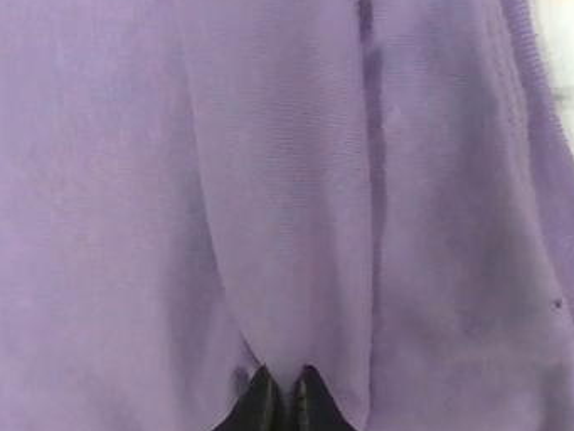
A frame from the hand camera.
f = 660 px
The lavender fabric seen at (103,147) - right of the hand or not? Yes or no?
No.
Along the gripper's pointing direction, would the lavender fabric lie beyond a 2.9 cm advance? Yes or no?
Yes.
